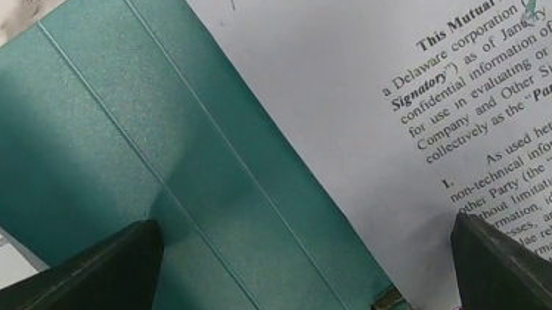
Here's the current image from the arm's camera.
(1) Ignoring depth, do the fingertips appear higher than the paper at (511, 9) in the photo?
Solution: no
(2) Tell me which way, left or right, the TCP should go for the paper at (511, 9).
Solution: right
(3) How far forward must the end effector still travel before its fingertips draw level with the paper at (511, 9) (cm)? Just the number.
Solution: 3.0
